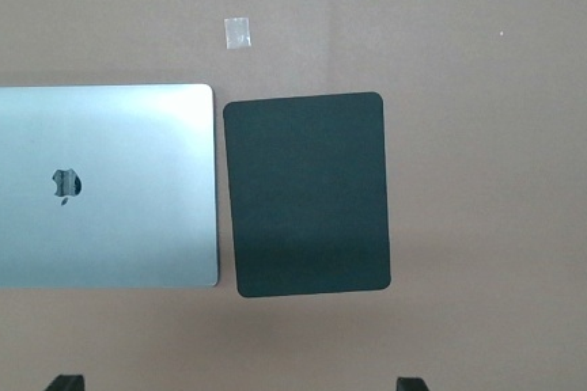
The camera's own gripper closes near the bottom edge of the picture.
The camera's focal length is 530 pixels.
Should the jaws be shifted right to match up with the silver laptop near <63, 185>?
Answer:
nope
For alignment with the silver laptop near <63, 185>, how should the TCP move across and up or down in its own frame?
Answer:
left 21.0 cm; up 3.4 cm
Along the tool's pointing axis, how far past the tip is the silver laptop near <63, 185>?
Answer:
roughly 38.6 cm
